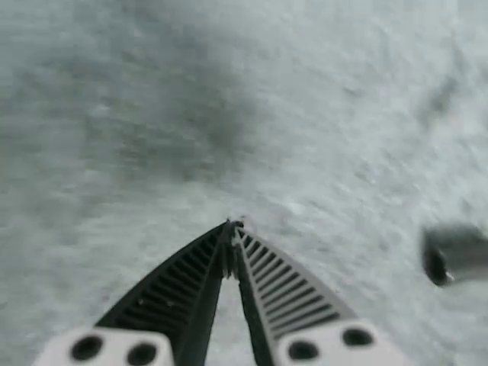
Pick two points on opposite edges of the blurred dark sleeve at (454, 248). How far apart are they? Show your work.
Actual size ≈ 2.7 cm
Edges: (454, 225), (454, 283)
Apparent size = 283 - 225 = 58 px
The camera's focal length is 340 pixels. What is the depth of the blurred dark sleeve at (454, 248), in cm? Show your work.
Distance = focal length × actual size / apparent size = 340 × 2.7 / 58 = 15.8 cm
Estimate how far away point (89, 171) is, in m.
0.14
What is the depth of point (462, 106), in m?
0.17
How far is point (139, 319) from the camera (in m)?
0.08
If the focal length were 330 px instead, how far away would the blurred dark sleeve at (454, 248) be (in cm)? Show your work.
Distance = focal length × actual size / apparent size = 330 × 2.7 / 58 = 15.4 cm
